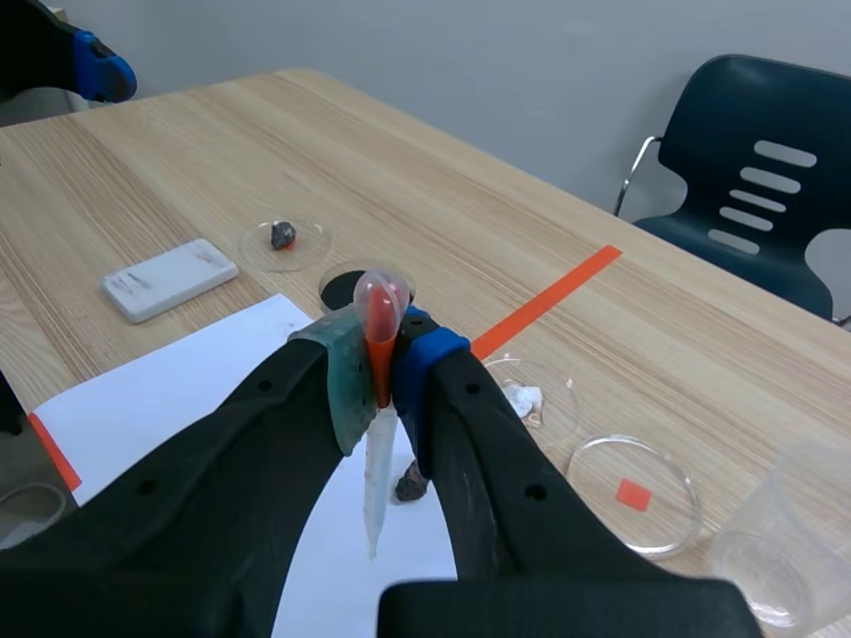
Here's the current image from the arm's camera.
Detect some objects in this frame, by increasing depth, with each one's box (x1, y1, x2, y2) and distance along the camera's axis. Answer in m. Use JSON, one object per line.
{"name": "clear plastic cup", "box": [710, 445, 851, 638], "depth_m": 0.272}
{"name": "dark rock", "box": [395, 460, 429, 502], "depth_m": 0.341}
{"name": "white paper sheet", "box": [36, 295, 456, 638], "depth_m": 0.368}
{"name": "clear petri dish", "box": [566, 435, 702, 560], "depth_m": 0.373}
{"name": "white crumpled piece", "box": [501, 383, 543, 419], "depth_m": 0.403}
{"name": "clear petri dish", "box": [484, 354, 580, 444], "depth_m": 0.412}
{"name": "clear petri dish", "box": [318, 258, 416, 312], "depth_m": 0.496}
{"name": "dark rock", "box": [271, 221, 297, 250], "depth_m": 0.529}
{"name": "clear petri dish", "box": [241, 218, 331, 272], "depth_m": 0.551}
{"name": "dark green plastic chair", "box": [616, 54, 851, 319], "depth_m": 1.019}

